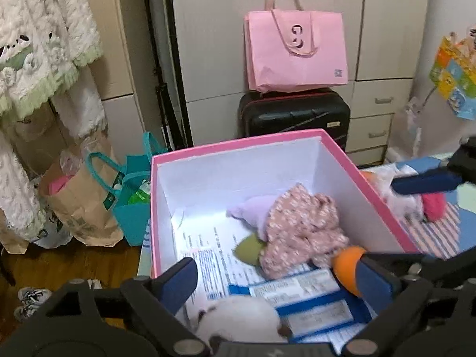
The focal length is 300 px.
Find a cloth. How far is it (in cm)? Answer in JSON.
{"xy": [304, 232], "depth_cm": 27.4}
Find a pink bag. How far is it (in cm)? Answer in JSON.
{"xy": [295, 50], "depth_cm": 83.0}
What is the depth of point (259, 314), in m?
0.21
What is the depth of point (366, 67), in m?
1.07
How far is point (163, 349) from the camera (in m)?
0.06
